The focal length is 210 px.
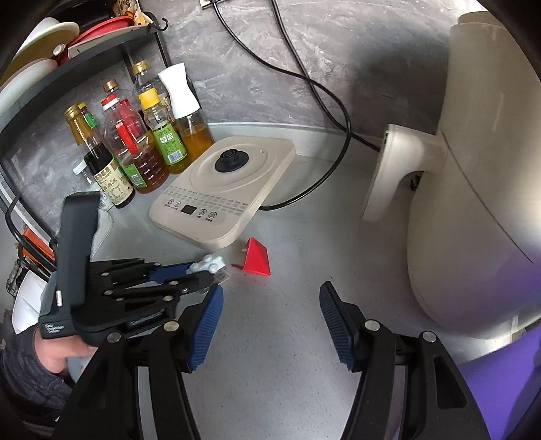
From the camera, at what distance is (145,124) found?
30.8 centimetres

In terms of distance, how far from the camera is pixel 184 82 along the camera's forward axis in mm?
264

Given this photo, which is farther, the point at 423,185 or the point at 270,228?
the point at 270,228

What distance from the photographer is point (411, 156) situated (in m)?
0.129

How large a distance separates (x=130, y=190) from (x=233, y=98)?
10.94 inches

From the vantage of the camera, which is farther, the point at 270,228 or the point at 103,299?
the point at 270,228

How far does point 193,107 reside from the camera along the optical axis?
1.006ft

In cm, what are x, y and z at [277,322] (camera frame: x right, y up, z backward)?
(0.6, -8.7, -18.6)

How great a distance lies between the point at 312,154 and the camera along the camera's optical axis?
33.3 centimetres

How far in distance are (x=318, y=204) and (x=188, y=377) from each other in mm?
258

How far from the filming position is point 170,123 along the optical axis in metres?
0.315

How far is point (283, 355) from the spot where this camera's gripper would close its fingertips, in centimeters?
8.5

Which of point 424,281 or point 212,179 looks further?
point 212,179

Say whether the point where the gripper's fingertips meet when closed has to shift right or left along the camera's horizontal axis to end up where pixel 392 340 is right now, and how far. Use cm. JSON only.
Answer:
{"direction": "right", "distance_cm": 4.6}

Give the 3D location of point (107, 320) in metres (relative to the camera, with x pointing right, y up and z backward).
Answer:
(-0.106, -0.057, -0.094)

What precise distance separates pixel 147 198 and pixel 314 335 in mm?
377

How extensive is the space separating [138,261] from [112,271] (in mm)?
39

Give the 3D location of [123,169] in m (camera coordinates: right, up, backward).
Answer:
(-0.288, 0.123, -0.320)

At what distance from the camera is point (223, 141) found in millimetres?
370

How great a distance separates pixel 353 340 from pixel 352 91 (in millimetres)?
296

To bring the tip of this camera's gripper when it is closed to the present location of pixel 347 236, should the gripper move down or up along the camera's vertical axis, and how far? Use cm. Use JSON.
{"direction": "up", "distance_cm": 3.1}

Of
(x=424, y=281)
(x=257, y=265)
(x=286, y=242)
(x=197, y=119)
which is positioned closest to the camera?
(x=424, y=281)

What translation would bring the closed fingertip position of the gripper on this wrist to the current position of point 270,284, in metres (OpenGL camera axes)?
(-0.001, -0.019, -0.083)

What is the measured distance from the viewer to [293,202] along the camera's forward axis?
0.277 meters

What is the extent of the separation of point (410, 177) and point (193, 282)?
1.072ft

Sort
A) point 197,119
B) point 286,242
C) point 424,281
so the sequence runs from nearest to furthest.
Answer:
point 424,281
point 286,242
point 197,119

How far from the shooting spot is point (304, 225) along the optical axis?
25.2cm
